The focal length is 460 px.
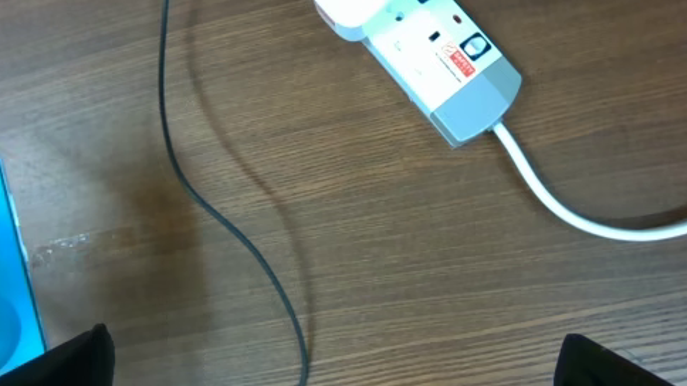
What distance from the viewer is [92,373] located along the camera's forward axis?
8.7 cm

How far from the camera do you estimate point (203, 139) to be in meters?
0.354

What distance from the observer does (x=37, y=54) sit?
0.369 meters

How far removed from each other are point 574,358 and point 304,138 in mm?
279

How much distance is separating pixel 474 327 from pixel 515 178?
0.111 m

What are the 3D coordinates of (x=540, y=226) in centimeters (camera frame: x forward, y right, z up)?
(33.3, 14.1, -2.4)

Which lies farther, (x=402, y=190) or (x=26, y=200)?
(x=26, y=200)

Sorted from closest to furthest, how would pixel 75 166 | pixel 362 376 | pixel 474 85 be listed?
pixel 474 85 → pixel 362 376 → pixel 75 166

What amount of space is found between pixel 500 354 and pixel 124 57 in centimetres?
36.6

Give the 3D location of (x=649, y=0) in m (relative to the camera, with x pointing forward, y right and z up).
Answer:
(0.334, 0.222, 0.140)

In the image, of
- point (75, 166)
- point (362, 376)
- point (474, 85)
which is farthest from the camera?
point (75, 166)

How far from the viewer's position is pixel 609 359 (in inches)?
3.15

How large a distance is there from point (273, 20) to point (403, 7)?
0.103 metres

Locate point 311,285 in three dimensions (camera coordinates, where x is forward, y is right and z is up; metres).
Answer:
(0.343, -0.024, -0.069)

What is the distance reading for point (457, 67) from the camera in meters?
0.316

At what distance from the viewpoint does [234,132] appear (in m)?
0.353

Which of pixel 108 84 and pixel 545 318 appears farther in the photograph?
pixel 108 84

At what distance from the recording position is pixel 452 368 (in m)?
0.333

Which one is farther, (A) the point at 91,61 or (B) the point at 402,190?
(A) the point at 91,61

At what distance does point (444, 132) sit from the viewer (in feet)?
1.068

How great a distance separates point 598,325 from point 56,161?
1.405 ft

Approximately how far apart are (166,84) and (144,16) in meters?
0.060

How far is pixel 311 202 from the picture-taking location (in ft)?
1.133
